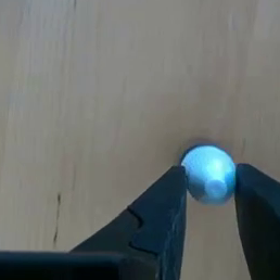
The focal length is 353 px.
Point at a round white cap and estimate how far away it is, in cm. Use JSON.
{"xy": [208, 173], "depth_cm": 10.2}
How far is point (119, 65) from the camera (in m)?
0.14
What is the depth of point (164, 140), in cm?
14.1
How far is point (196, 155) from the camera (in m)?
0.11
